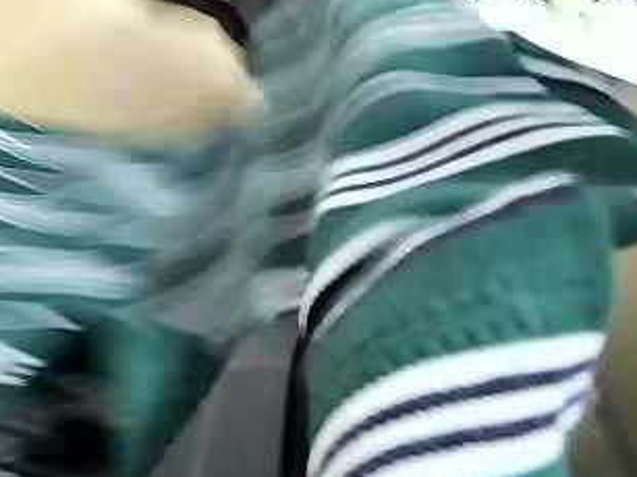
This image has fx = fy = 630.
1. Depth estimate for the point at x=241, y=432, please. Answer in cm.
Around 6.2 cm
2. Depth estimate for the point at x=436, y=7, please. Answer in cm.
Around 13.8 cm
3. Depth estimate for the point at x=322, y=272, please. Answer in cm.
Around 7.2 cm
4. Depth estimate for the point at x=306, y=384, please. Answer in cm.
Around 6.8 cm
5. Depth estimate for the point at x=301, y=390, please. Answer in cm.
Around 6.8 cm
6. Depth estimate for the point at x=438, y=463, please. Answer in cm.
Around 5.4 cm
